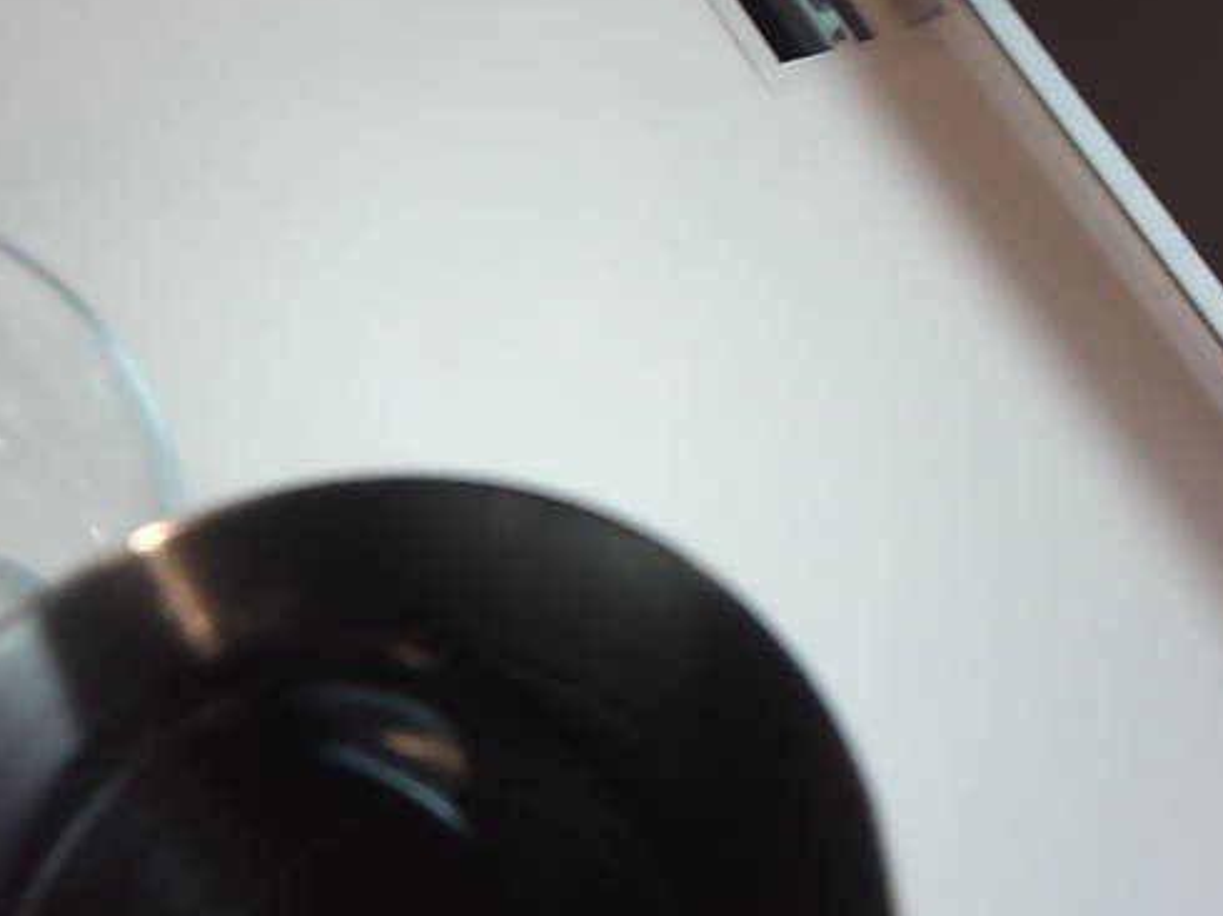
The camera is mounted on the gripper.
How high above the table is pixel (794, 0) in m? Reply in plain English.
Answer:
Measured up from the table, pixel (794, 0) is at 0.00 m.
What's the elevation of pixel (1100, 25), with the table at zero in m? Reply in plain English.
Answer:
Measured up from the table, pixel (1100, 25) is at 0.05 m.
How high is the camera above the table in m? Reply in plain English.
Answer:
The lens's height over the table is 0.29 m.
